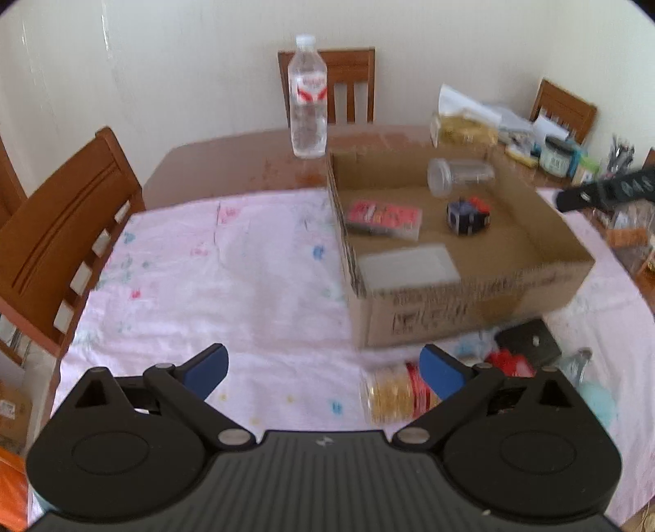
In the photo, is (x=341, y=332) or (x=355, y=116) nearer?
(x=341, y=332)

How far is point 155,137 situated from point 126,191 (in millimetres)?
893

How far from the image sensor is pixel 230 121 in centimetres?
116.2

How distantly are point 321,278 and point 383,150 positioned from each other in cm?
19.7

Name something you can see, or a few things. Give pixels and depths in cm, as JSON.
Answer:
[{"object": "pale pink cloth", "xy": [213, 262], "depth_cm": 33.5}]

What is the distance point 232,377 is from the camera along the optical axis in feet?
0.784

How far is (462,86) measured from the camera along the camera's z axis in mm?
1124

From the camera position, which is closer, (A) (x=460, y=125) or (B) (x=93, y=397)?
(B) (x=93, y=397)

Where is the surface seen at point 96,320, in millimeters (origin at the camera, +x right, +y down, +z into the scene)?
(-262, 52, 277)

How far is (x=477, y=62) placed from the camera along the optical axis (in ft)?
3.378

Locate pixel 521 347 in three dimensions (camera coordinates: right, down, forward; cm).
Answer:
(18.4, 6.8, 23.7)

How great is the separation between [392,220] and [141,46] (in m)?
1.305

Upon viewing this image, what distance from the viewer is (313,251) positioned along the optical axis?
344 mm

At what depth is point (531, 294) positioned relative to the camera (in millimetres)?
228

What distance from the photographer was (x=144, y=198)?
0.462 meters

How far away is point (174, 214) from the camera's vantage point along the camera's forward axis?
40.4cm

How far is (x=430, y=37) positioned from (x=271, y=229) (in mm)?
1241

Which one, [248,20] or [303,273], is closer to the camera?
[303,273]
